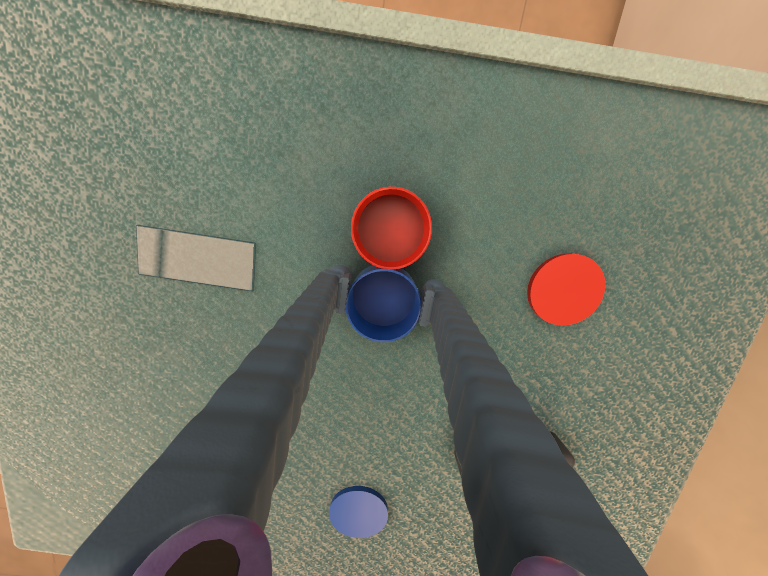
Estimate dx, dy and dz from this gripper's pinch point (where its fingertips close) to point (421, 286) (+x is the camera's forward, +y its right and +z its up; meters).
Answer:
(0.029, 0.044, 0.009)

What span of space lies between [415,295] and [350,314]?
8.2cm

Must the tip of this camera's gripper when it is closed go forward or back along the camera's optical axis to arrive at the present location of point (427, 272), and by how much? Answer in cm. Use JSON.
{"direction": "forward", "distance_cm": 2.6}

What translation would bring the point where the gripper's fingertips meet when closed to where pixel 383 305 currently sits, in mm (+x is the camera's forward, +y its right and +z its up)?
(32, -2, -14)

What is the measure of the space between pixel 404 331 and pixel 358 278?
7.7cm

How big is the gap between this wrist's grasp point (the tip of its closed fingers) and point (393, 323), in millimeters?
53

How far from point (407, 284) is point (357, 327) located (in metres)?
0.080

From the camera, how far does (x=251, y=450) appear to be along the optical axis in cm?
6.4

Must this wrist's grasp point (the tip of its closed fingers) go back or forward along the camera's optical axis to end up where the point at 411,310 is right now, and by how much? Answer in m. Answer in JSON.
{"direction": "forward", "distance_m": 0.031}

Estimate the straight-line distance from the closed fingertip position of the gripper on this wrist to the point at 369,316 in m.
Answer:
0.048

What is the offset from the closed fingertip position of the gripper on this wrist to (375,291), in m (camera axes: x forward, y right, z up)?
(0.028, -0.011, 0.003)

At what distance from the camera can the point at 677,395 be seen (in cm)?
35.9

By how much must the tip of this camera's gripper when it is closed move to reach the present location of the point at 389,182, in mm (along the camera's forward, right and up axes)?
(4, 5, 125)

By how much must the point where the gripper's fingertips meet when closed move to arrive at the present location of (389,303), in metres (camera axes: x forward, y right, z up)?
(0.031, 0.005, -0.012)

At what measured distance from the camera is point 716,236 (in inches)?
12.37

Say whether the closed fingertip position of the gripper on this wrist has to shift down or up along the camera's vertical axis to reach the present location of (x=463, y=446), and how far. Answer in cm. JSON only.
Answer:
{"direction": "down", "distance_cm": 5.3}

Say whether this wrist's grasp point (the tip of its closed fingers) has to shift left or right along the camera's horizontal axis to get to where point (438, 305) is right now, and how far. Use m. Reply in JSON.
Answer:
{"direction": "right", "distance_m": 0.046}

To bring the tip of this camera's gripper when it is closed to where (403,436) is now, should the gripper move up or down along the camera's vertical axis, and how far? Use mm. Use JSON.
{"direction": "down", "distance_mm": 198}

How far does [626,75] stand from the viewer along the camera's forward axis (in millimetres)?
274

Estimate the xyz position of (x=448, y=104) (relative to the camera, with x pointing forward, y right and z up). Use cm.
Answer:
(28.9, 6.8, 19.3)
